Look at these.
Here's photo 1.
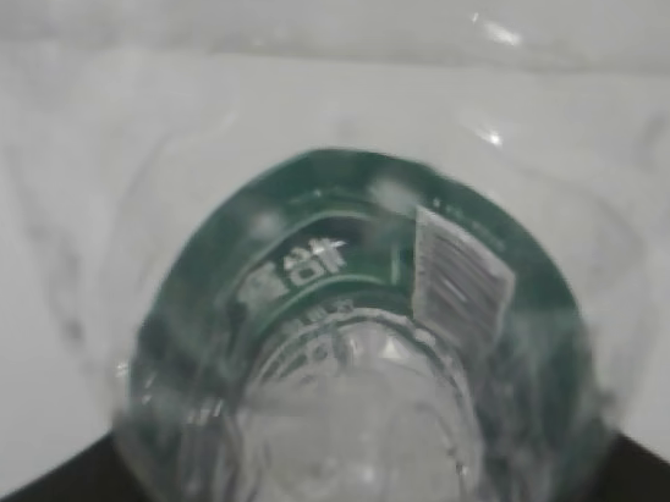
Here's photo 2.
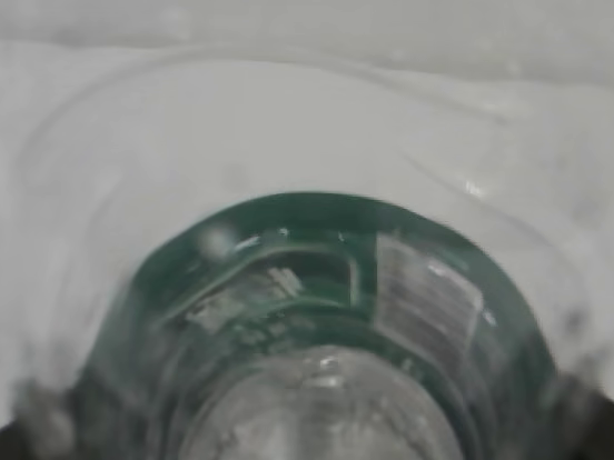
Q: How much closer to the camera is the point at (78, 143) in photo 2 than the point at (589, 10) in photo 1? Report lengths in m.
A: 0.083 m
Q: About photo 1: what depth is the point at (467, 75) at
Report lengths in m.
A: 0.380 m
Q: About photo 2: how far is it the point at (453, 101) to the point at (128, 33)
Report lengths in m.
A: 0.238 m
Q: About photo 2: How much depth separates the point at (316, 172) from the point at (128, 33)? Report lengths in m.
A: 0.137 m
